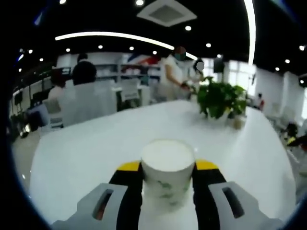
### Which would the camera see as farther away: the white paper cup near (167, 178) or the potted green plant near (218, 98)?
The potted green plant is deeper.

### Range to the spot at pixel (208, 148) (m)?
Estimated at 0.384 m.

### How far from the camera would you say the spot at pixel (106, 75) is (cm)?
About 383.9 cm.

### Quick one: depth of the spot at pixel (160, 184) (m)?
Looks like 0.077 m.

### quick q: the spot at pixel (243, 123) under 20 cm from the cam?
No

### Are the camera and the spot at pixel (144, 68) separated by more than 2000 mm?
Yes

